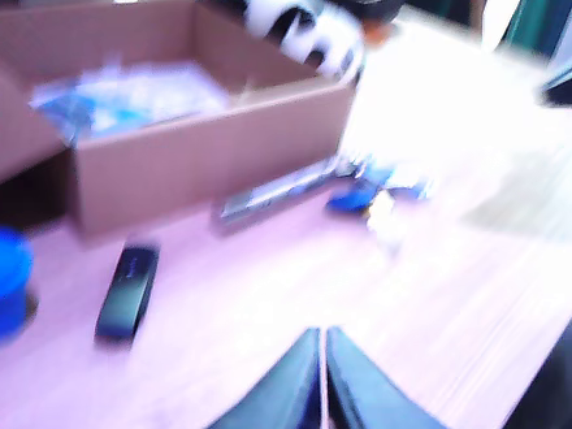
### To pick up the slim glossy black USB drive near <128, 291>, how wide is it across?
~2.0 cm.

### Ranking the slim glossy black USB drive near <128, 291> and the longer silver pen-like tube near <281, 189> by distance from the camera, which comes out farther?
The longer silver pen-like tube.

